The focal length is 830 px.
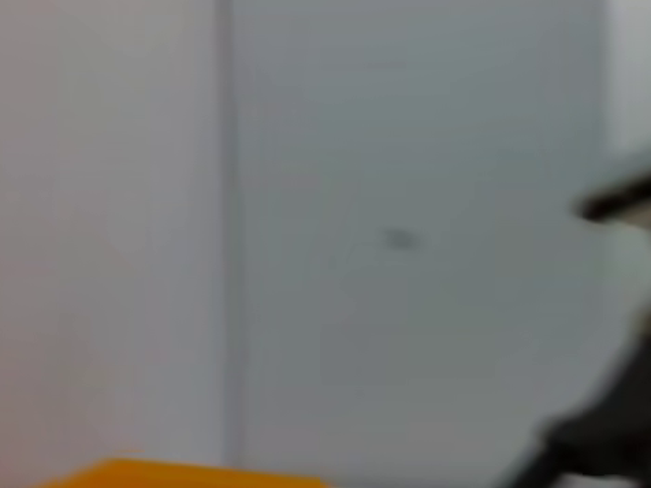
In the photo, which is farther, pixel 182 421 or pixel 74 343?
pixel 182 421

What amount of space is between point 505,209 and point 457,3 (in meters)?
0.213

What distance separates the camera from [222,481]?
56.3cm

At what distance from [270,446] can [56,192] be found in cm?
41.0

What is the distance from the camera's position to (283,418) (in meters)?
0.920

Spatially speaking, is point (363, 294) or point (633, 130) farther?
point (633, 130)

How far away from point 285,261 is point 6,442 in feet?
1.263

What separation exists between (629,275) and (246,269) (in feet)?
5.316

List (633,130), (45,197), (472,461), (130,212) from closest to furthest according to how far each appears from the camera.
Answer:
(45,197) → (130,212) → (472,461) → (633,130)

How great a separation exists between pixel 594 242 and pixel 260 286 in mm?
353

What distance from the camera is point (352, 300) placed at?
35.06 inches

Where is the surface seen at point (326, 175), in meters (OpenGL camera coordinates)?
(0.001, 0.074, -0.897)

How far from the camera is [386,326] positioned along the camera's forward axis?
878mm

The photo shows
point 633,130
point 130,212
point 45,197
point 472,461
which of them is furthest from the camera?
point 633,130

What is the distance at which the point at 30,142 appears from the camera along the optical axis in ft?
2.058

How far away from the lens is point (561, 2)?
80.9cm

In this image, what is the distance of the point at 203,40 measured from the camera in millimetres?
880

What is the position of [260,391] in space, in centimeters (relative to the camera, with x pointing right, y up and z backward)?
(-7.3, -16.6, -92.8)

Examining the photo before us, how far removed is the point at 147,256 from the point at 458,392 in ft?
1.127

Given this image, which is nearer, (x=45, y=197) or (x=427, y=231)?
(x=45, y=197)

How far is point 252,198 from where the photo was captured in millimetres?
924

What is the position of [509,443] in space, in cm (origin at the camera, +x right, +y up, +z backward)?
(18.4, -20.0, -83.7)

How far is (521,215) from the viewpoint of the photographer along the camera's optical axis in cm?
82.7
